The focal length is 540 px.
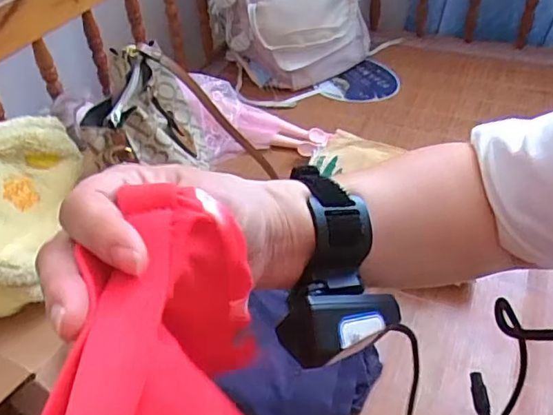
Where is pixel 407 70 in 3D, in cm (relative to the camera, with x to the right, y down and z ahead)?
(27.8, -29.1, 113.8)

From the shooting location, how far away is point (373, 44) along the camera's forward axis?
1.28 meters

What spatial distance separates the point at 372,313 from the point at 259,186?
9.4cm

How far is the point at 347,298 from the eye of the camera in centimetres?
29.8

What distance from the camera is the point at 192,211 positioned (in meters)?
0.21

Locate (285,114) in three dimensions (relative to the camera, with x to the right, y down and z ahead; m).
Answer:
(0.018, -0.184, 1.055)

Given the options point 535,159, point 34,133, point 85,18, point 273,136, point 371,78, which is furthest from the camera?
point 371,78

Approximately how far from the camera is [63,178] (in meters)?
0.68

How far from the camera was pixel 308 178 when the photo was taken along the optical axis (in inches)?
12.19

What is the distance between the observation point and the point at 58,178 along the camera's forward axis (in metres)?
0.68

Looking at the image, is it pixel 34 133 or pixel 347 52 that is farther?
pixel 347 52

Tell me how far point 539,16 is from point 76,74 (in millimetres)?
955

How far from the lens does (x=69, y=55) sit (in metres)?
0.85

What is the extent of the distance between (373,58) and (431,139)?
0.31 meters

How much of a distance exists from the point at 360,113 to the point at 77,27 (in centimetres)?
52.7

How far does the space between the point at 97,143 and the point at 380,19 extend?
3.193 ft

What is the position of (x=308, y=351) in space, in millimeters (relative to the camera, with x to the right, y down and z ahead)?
(16, 73, 283)

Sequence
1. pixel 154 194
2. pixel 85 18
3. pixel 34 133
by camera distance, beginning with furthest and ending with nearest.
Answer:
1. pixel 85 18
2. pixel 34 133
3. pixel 154 194

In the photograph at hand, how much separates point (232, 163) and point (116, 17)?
0.34 meters

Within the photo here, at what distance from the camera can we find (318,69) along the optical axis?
111.3cm

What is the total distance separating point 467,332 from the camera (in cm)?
68.3

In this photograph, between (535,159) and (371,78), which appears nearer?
(535,159)

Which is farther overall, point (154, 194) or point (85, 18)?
point (85, 18)
